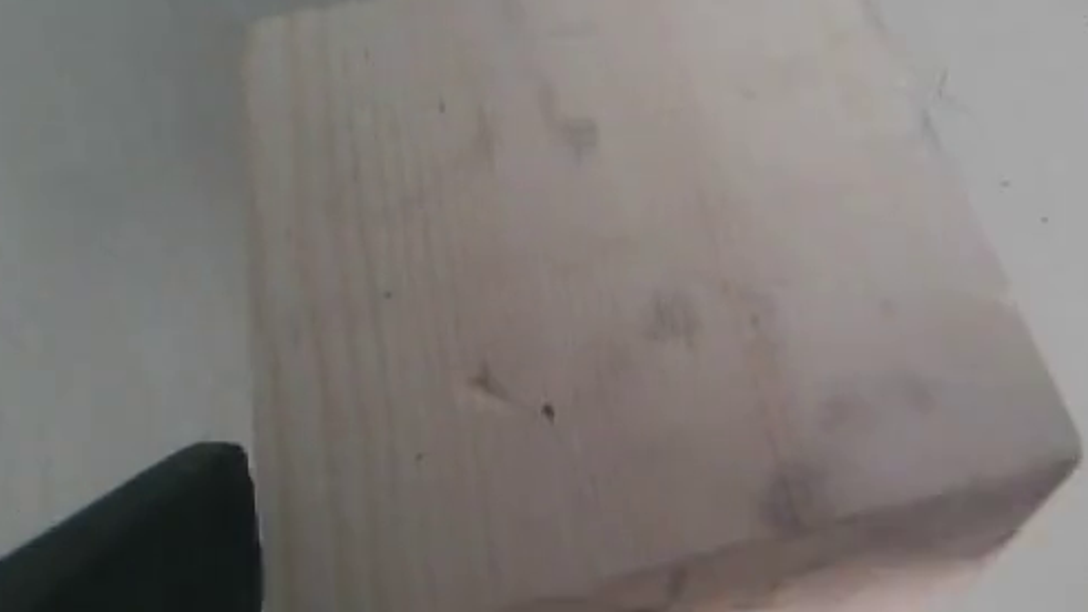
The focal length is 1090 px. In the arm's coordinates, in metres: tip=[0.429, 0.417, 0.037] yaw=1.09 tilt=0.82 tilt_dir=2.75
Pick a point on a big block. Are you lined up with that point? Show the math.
Big block: pixel (630, 289)
Spot straight below the gripper: (685, 511)
Offset right in the image ~ -0.005 m
Offset up in the image ~ 0.021 m
Image right, in the arm's axes = (cos(yaw), sin(yaw)) = (cos(1.09), sin(1.09)) = (0.462, 0.887)
Image up, in the arm's axes = (-sin(yaw), cos(yaw)) = (-0.887, 0.462)
Move = offset right * image right + offset up * image up = -0.005 * (0.462, 0.887) + 0.021 * (-0.887, 0.462) = (-0.021, 0.005) m
Target = tip + move = (0.429, 0.417) + (-0.021, 0.005) = (0.408, 0.422) m
Distance to move = sqrt((-0.021)**2 + 0.005**2) = 0.022 m
Lined up (within 0.02 m)? 0.022 >= 0.02, so no
